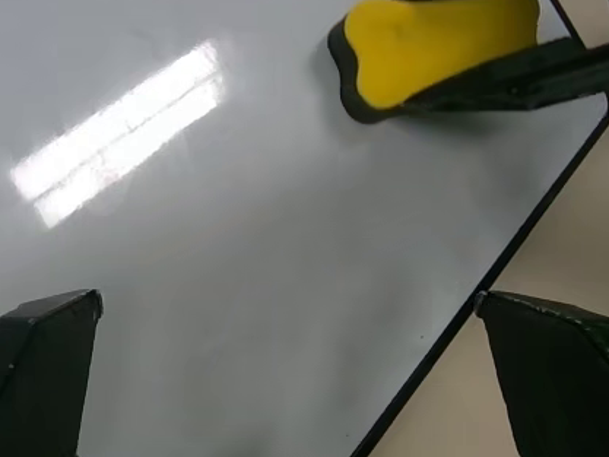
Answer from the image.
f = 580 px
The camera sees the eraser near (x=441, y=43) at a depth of 18.4 centimetres.
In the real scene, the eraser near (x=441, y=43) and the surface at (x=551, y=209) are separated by 11.5 centimetres, point to point.
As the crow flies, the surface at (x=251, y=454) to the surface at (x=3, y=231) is 8.4 centimetres.
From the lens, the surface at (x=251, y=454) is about 14.8 centimetres away.
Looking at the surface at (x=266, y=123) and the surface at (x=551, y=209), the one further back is the surface at (x=551, y=209).
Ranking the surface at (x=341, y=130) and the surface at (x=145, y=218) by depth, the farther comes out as the surface at (x=341, y=130).
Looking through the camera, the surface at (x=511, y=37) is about 19.3 centimetres away.
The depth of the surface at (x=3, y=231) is 12.2 centimetres.
